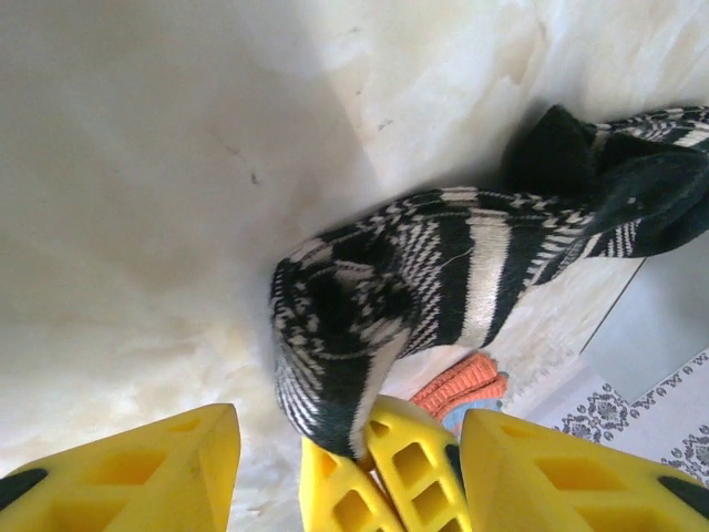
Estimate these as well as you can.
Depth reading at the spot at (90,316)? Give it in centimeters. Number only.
8.5
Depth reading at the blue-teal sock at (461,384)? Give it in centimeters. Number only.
25.3
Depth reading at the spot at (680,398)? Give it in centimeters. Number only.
72.9
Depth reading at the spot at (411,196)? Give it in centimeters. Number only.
11.6
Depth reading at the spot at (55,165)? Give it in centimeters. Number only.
6.3
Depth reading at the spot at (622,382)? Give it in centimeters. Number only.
50.9
